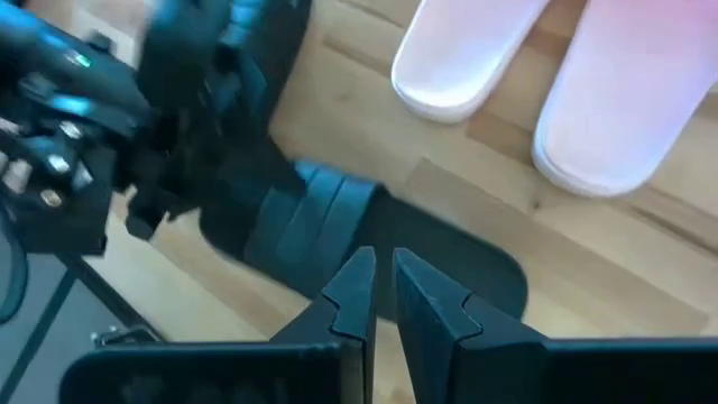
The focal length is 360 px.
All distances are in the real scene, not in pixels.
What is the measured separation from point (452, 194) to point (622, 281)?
0.129 metres

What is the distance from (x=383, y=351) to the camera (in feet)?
0.953

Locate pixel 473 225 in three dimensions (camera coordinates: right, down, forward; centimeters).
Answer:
(9.0, 1.8, 28.0)

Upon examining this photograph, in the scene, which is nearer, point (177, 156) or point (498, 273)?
point (177, 156)

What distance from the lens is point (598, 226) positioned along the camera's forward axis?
0.836ft

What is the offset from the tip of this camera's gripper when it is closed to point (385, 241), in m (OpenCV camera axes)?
(0.009, 0.009, 0.144)

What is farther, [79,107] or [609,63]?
[609,63]

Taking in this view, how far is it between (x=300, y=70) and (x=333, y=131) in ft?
0.232

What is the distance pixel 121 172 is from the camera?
0.192 m

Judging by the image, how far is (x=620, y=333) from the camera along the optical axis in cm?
24.5

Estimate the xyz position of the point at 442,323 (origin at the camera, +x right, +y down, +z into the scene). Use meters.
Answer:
(0.016, 0.022, 0.066)

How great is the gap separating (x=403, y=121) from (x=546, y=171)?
4.58 inches

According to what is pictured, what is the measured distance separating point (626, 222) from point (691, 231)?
0.037 m

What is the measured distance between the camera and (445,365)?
0.065m

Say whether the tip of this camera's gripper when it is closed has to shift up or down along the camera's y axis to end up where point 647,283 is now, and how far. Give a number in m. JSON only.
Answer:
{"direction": "down", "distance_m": 0.037}

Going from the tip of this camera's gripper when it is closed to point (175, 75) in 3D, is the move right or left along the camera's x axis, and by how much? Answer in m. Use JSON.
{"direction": "left", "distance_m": 0.084}

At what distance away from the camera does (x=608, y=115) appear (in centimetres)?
23.5

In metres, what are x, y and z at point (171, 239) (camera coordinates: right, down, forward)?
(-0.186, 0.038, 0.363)

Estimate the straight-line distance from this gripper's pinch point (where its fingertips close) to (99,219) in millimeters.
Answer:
145

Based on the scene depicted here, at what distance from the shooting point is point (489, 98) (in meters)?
0.286

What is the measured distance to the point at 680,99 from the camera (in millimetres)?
227

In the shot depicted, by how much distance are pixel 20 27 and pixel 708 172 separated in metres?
0.408

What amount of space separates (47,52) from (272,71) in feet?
0.550

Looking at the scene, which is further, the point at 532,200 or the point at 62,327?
the point at 62,327

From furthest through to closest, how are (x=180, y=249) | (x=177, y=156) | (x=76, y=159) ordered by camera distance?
1. (x=180, y=249)
2. (x=177, y=156)
3. (x=76, y=159)

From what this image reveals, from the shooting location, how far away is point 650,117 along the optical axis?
22.9cm

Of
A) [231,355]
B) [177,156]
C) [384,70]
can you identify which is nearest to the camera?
[231,355]
